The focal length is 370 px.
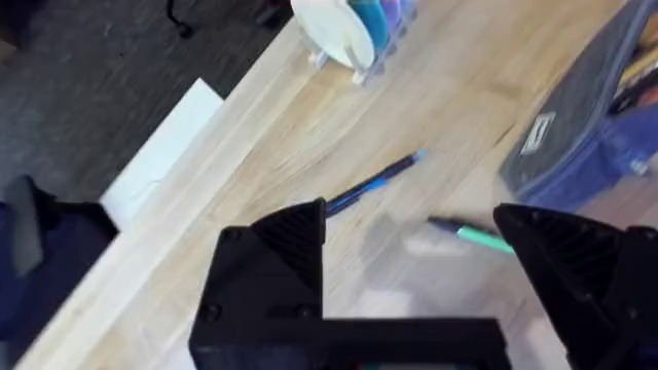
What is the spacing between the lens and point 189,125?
2.870 ft

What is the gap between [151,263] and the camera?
504 millimetres

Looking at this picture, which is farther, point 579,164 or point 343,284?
point 343,284

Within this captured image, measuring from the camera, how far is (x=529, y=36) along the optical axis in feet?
1.294

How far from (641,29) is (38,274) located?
3.743 ft

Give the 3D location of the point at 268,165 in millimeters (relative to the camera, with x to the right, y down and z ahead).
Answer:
(-72, -29, 471)

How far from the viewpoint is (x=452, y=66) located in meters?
0.416

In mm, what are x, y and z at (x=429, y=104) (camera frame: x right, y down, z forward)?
(115, -94, 416)

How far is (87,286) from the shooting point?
53.5 centimetres

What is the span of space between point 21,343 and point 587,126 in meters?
1.186

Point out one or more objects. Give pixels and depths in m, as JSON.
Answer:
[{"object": "dark blue pen", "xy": [371, 185], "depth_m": 0.411}]

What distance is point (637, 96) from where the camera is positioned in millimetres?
320

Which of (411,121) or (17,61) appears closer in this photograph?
(411,121)

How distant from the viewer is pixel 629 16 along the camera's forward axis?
0.286 meters

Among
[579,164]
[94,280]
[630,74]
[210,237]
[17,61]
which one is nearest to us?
[579,164]

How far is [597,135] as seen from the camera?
27.0 cm

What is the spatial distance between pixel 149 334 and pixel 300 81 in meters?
0.380

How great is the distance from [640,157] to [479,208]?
133 mm
